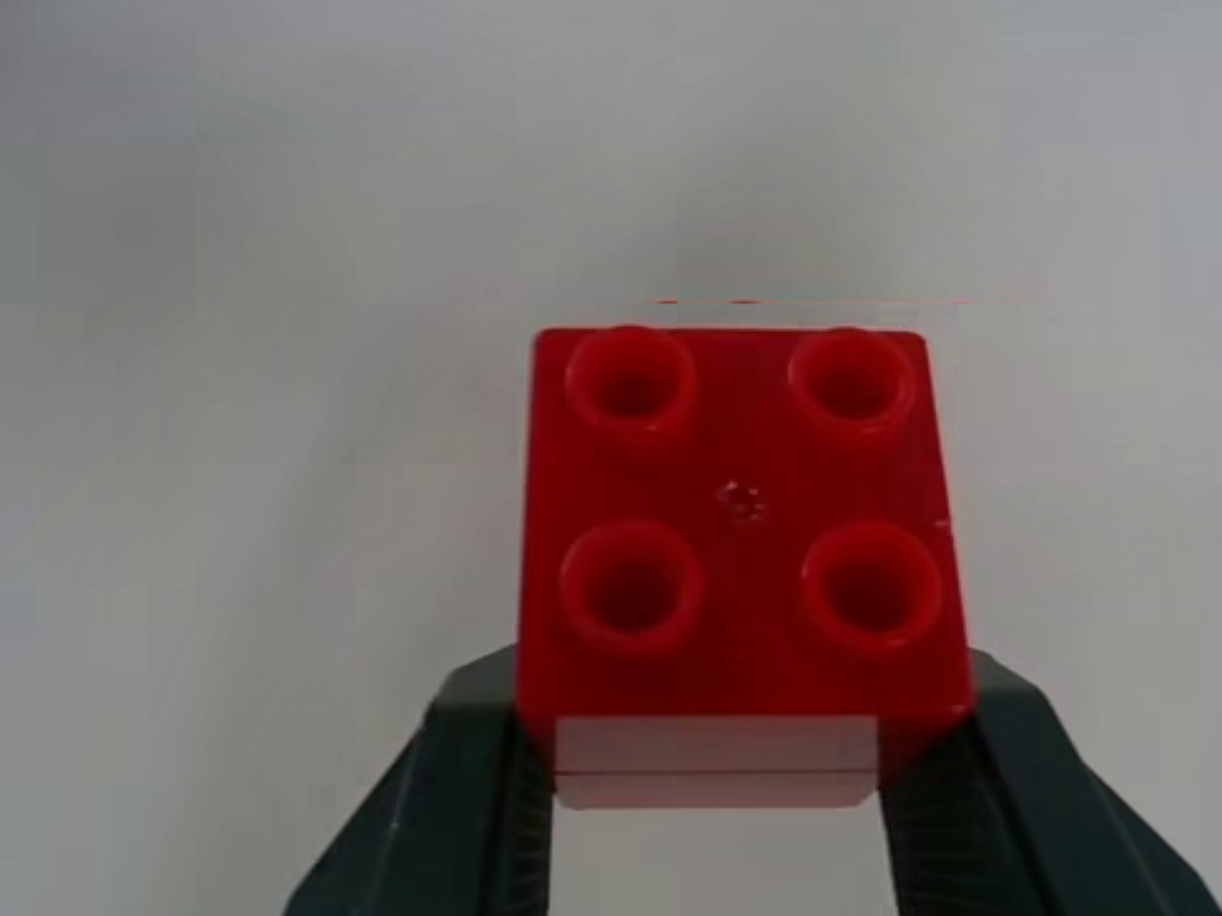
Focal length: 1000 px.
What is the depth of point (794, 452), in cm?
7.6
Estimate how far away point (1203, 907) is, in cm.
6.1
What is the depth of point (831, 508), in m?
0.075
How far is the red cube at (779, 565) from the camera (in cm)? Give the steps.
Actual span ≈ 3.2 cm
Opposite edges: (525, 565), (954, 565)
Apparent span = 954 - 525 = 429 px
Distance from the camera = focal length * actual span / apparent span = 1000 * 3.2 / 429 = 7.5 cm
